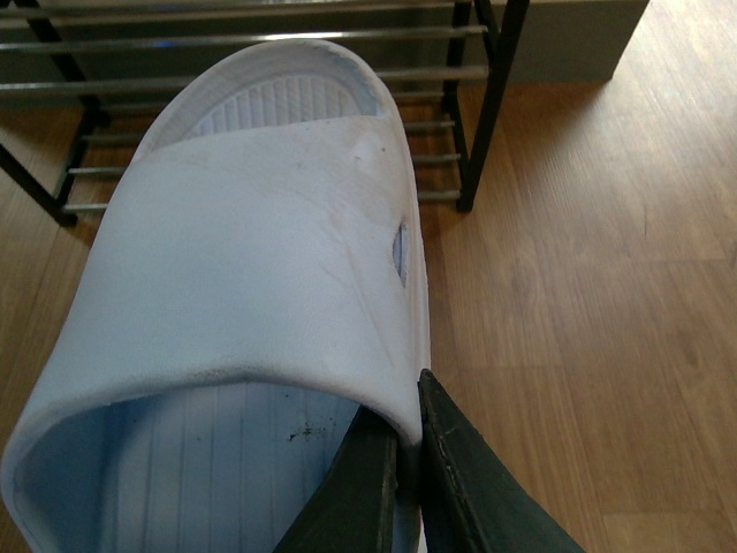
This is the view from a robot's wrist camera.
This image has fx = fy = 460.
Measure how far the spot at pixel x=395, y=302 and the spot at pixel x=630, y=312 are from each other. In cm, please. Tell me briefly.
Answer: About 54.5 cm, straight-line.
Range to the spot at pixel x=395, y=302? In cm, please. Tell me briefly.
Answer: The camera is 8.6 cm from the spot at pixel x=395, y=302.
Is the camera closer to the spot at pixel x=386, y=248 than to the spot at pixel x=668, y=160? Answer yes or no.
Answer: yes
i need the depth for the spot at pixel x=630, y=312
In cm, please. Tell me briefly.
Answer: I'd say 53.8 cm.
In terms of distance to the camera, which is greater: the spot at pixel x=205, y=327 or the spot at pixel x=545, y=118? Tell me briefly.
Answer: The farther one is the spot at pixel x=545, y=118.
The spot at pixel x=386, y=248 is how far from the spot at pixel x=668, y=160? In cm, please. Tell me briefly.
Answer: Close to 72.1 cm.
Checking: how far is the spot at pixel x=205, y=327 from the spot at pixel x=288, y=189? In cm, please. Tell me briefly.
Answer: Close to 3.2 cm.
